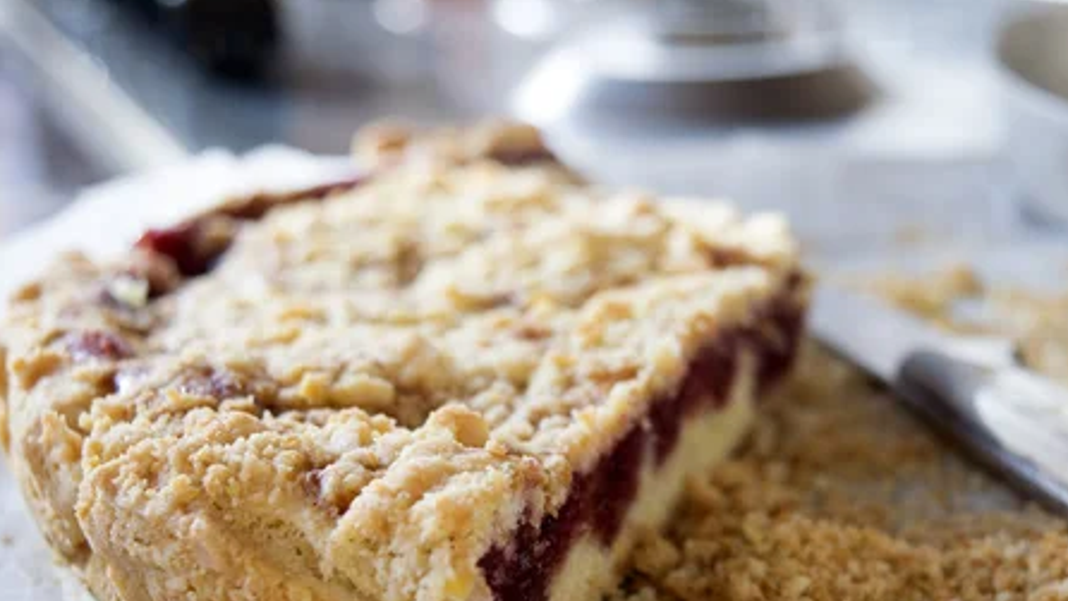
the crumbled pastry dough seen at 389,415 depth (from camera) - 0.381 m
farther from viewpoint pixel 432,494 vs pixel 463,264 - pixel 463,264
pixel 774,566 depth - 0.387 m
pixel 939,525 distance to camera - 0.407 m
